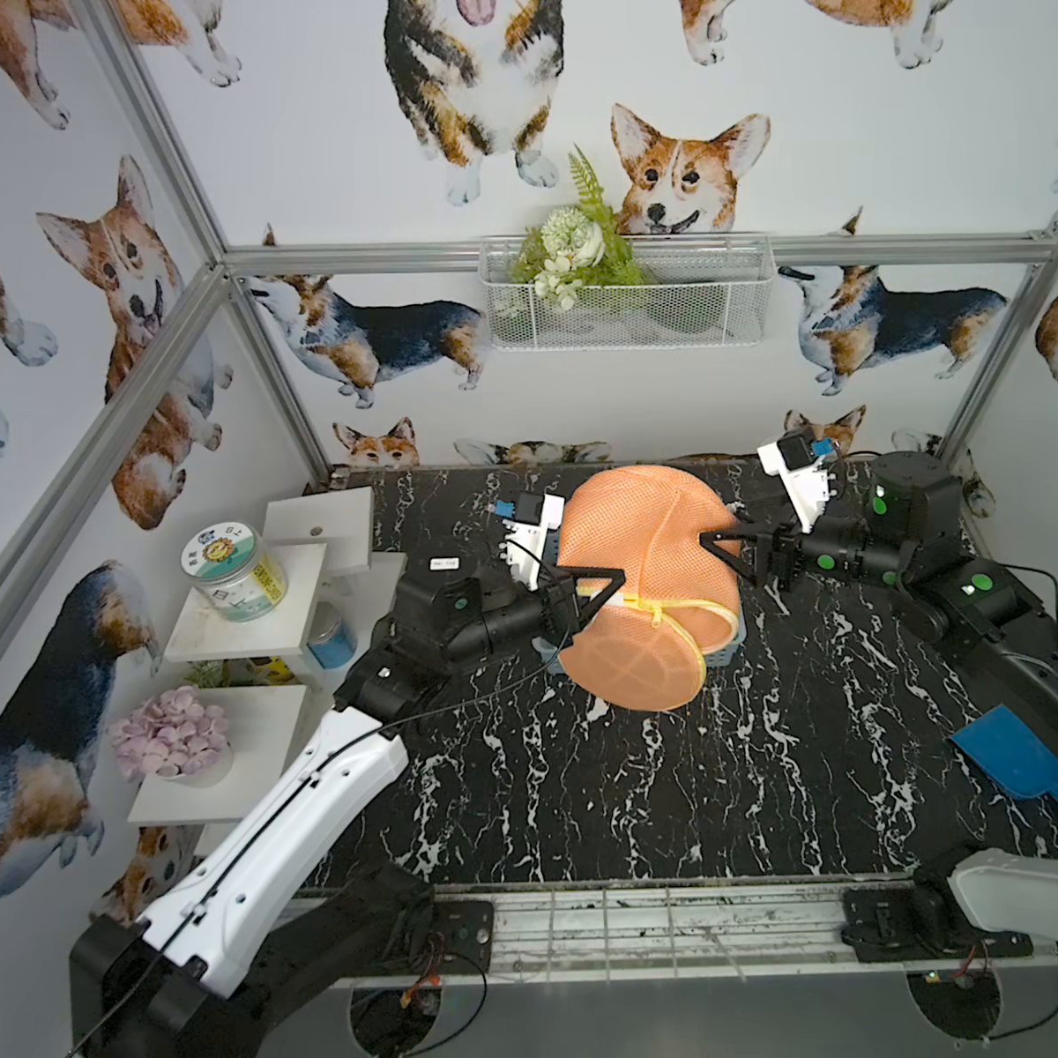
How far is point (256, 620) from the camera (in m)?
0.76
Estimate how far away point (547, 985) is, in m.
0.73
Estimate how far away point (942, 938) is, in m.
0.68
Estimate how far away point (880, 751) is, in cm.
88.8
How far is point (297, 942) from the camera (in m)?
0.53
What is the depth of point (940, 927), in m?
0.67
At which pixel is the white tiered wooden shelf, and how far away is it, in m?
(244, 712), 0.790 m
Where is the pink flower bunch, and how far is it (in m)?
(172, 733), 0.643 m
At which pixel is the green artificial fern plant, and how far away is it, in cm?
(574, 245), 80.3 cm
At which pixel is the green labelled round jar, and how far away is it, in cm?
(240, 577), 70.8 cm
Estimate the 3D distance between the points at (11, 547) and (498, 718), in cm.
56.9
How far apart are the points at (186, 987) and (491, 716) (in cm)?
55.8
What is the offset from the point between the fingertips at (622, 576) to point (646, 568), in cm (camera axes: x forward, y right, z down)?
0.1, 2.5, -0.8
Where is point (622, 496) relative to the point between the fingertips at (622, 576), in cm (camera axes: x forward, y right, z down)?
-3.3, 0.0, -8.0
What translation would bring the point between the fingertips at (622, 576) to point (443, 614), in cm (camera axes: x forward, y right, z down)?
-14.2, -14.8, 2.0
